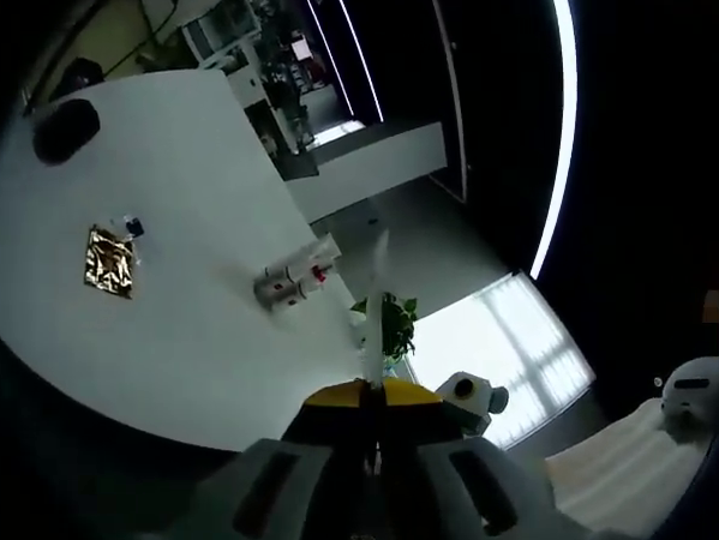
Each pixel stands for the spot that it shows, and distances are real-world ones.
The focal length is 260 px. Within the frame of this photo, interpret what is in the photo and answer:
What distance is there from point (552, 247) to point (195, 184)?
2999mm

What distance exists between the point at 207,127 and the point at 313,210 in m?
2.744

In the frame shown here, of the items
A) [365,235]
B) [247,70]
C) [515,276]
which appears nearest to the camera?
[247,70]

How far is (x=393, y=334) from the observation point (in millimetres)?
1286

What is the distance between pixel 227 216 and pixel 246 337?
0.265 meters

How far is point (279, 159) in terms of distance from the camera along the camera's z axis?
223.1 centimetres

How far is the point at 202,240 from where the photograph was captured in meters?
0.358

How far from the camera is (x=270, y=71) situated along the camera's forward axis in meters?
2.272

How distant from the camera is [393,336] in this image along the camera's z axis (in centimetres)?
128.5

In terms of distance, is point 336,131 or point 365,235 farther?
point 336,131

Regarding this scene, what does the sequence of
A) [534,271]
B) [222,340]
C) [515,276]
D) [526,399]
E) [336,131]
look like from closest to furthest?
[222,340], [526,399], [534,271], [515,276], [336,131]

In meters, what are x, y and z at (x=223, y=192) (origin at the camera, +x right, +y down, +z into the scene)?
(-0.310, -0.173, 0.499)

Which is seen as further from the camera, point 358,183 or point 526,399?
point 358,183

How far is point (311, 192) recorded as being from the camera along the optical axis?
2.992 metres

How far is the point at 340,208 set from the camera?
3.281m

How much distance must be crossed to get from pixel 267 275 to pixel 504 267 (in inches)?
125.73

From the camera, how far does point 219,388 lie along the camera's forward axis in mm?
259

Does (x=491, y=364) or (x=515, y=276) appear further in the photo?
(x=515, y=276)

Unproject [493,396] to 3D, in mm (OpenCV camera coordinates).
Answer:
(162, 156, 250)

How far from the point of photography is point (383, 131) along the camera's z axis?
2928 millimetres

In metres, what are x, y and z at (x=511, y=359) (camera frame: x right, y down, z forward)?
(1.610, 0.965, 2.226)

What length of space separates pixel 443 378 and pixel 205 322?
256.7cm

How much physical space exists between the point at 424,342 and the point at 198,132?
274.0 cm
